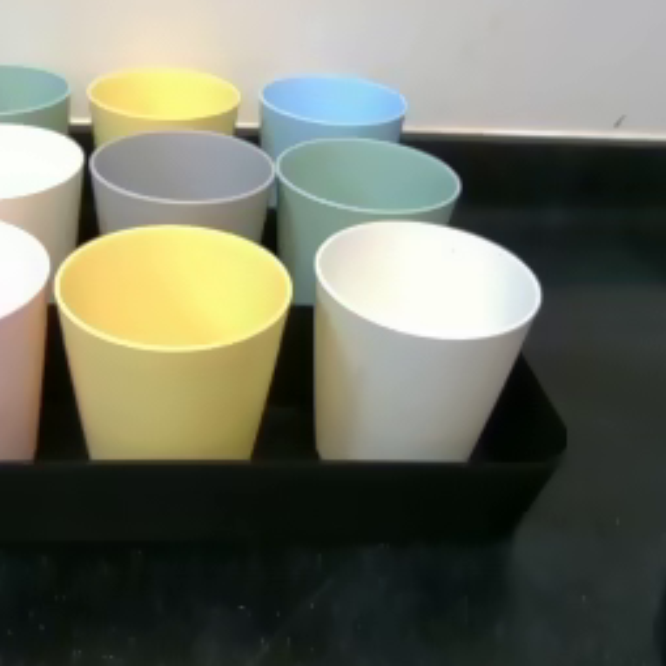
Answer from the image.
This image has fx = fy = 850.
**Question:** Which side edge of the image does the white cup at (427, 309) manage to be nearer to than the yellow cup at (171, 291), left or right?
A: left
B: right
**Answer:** B

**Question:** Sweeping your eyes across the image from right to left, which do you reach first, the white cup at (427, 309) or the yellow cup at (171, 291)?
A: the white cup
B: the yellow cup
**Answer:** A

